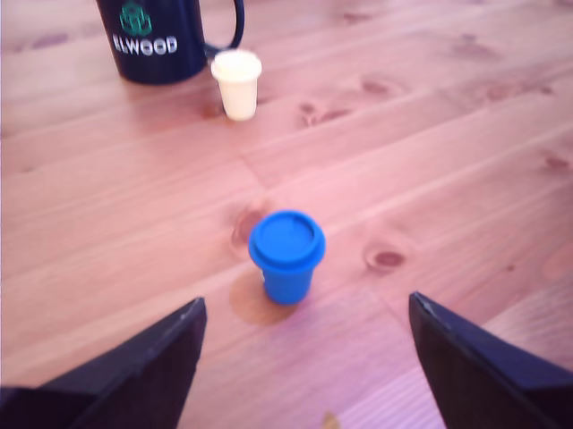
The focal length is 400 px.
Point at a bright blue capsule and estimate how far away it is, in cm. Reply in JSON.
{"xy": [287, 255], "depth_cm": 18.1}
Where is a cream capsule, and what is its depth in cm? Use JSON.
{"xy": [238, 83], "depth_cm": 29.4}
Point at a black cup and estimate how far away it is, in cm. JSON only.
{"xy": [161, 37], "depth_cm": 32.4}
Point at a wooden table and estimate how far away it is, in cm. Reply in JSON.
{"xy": [431, 151], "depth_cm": 29.7}
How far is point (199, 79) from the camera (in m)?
0.361
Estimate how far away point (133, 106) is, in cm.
33.2
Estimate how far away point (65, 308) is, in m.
0.209
